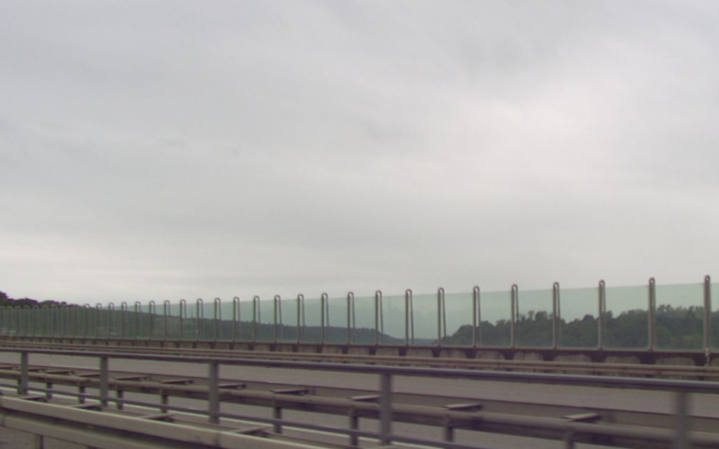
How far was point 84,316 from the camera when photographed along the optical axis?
59692mm

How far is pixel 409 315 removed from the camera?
3448cm

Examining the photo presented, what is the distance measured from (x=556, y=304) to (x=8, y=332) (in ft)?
190

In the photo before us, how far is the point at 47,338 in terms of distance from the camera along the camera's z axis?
6495 centimetres

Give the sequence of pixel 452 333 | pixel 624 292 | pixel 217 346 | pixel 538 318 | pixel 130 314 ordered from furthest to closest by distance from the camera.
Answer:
pixel 130 314 > pixel 217 346 > pixel 452 333 > pixel 538 318 > pixel 624 292

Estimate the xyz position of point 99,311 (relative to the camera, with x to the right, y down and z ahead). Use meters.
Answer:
(-18.84, 6.41, 58.34)

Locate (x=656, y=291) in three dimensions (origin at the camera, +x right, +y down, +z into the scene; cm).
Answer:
(1033, 223, 2563)

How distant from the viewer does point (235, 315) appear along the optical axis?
147 feet

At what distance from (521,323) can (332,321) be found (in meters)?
11.8

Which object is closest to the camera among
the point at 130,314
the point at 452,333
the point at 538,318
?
the point at 538,318

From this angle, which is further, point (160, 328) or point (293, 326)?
point (160, 328)

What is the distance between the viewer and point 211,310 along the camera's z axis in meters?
46.6

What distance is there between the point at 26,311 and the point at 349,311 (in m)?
41.9

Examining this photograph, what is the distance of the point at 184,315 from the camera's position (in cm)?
4946

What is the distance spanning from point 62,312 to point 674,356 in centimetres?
5078

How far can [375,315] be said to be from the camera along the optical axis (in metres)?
35.9

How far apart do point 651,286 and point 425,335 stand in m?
10.9

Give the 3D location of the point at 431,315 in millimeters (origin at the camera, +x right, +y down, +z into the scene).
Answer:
(3203, 3910, 33616)

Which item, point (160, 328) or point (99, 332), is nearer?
point (160, 328)

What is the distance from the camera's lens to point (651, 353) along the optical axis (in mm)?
25347

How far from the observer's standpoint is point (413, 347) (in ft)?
112

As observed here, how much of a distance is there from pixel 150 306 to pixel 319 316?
59.3 ft

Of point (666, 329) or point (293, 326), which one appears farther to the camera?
point (293, 326)
